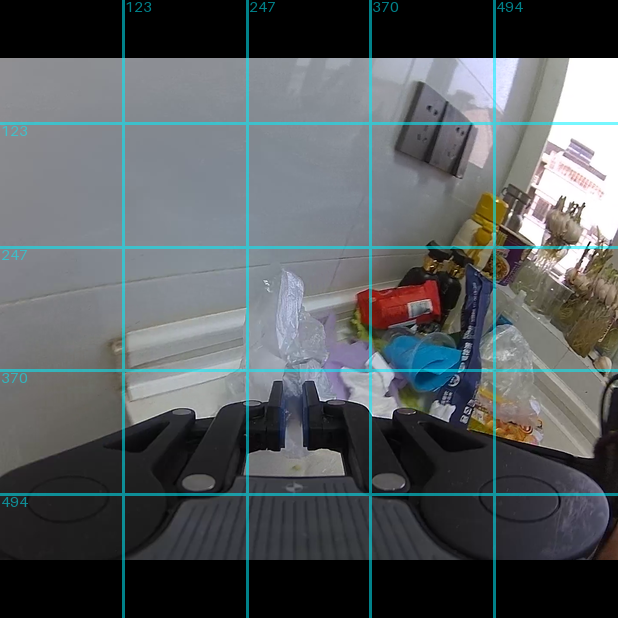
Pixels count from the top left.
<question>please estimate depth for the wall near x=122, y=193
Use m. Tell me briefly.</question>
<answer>About 0.173 metres.</answer>
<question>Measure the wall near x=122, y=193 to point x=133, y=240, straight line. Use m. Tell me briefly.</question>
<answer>Straight line: 0.038 metres.</answer>
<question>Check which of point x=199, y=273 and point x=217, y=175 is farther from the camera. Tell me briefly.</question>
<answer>Point x=199, y=273, I'd say.</answer>
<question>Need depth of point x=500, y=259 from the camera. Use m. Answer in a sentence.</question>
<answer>It's 0.493 metres away.</answer>
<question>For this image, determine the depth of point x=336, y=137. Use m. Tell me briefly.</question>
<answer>0.252 metres, roughly.</answer>
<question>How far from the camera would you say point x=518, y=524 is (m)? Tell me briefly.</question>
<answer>Looks like 0.038 metres.</answer>
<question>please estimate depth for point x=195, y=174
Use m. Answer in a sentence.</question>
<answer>It's 0.199 metres away.</answer>
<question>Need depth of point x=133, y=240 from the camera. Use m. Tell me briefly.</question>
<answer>Around 0.198 metres.</answer>
